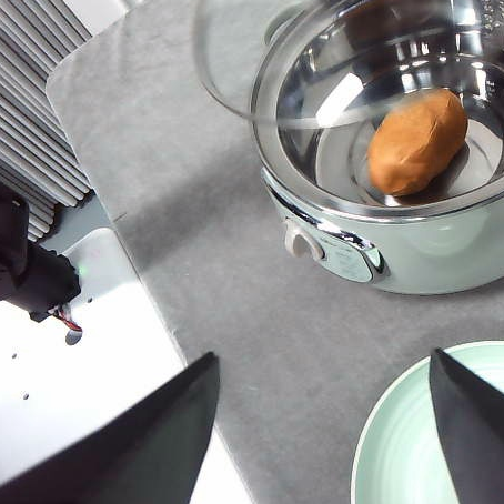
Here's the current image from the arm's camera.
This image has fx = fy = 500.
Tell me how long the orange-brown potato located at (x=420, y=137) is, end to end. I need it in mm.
89 millimeters
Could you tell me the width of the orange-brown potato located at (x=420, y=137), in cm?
6.1 centimeters
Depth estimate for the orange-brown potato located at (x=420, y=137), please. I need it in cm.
36.1 centimeters
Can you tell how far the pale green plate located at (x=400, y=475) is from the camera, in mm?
353 millimeters
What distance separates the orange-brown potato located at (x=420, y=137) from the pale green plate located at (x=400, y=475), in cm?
24.0 centimeters
